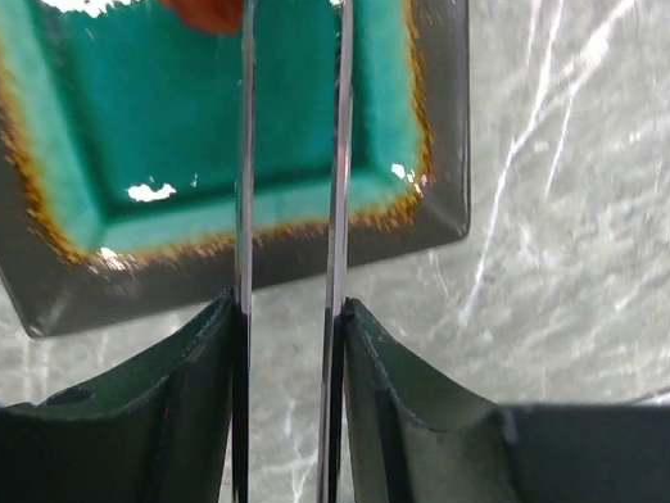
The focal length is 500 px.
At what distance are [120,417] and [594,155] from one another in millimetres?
291

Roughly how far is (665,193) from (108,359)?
0.33 m

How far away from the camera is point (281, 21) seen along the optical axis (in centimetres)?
20.3

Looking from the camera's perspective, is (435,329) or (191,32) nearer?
(191,32)

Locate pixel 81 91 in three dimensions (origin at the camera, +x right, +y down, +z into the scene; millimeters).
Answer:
(-100, -63, 191)

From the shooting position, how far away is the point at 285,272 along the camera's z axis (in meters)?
0.23

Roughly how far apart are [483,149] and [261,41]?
0.416 feet

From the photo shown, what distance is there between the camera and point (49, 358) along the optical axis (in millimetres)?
245

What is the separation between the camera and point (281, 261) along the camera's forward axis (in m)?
0.23

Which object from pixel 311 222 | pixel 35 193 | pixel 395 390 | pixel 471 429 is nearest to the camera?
pixel 471 429

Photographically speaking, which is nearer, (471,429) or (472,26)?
(471,429)

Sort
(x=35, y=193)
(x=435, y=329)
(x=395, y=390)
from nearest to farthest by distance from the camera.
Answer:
(x=395, y=390) < (x=35, y=193) < (x=435, y=329)

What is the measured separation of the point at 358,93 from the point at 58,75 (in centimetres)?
12.2

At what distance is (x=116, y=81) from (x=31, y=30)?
3.3 cm

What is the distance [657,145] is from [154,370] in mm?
309

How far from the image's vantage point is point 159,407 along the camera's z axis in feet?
0.24

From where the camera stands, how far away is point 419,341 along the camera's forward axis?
30.5cm

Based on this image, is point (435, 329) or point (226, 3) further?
point (435, 329)

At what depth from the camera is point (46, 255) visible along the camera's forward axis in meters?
0.20

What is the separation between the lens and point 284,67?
210 millimetres

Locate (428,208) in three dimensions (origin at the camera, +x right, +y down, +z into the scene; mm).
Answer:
(44, -21, 244)

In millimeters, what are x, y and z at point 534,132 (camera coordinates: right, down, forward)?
(105, -62, 267)

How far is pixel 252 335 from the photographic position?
27.2 centimetres
